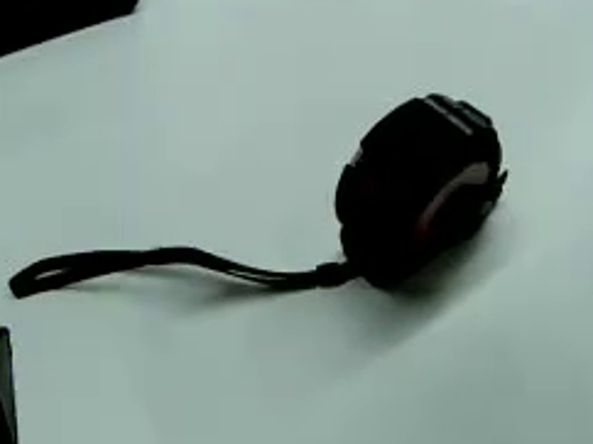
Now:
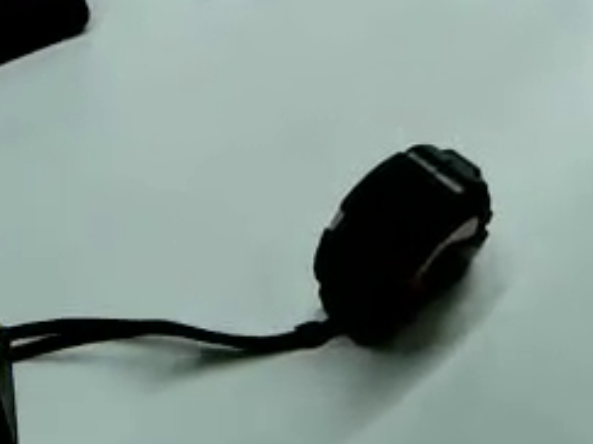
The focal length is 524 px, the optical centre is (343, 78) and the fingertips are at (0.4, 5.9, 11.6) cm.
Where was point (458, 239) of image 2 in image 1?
[467, 182]
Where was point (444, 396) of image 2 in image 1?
[456, 341]
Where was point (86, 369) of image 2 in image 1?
[108, 300]
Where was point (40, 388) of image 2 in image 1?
[62, 321]
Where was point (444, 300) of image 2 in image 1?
[461, 253]
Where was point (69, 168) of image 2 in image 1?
[114, 127]
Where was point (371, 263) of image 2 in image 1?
[387, 203]
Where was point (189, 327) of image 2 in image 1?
[213, 256]
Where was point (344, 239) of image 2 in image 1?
[362, 175]
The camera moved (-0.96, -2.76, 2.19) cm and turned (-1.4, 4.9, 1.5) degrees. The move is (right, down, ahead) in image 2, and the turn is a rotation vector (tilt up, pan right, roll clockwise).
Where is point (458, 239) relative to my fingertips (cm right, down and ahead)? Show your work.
In image 1: (467, 182)
Lens distortion: small
Without the rotation = (467, 182) rotated by (1.4, -4.9, -1.5) degrees = (423, 165)
Parallax in y = 165 - 239 = -74 px
Pixels from centre = 165 - 78 = 87 px
Depth = (focal length · move down - pixels from centre · move ahead) / parallax = (524 · (-2.76) - 87 · 2.19) / (-74) = (-1446.24 - 190.53) / (-74) = -1636.77 / (-74) = 22.1 cm
Right of the camera ≈ 5.1 cm
Down from the camera ≈ 7.1 cm
Offset = (right, down, depth) - fingertips = (5.1, 7.1, 22.1) - (0.4, 5.9, 11.6) = (4.7, 1.2, 10.5) cm
Between the fingers? no
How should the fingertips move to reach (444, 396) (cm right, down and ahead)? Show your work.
In image 1: (456, 341)
Lens distortion: too large to triangulate
Estimated depth ≈ 20.8 cm
Right of the camera ≈ 4.7 cm
Down from the camera ≈ 14.7 cm
Offset = (right, down, depth) - fingertips = (4.7, 14.7, 20.8) - (0.4, 5.9, 11.6) = (4.3, 8.8, 9.2) cm
Between the fingers? no
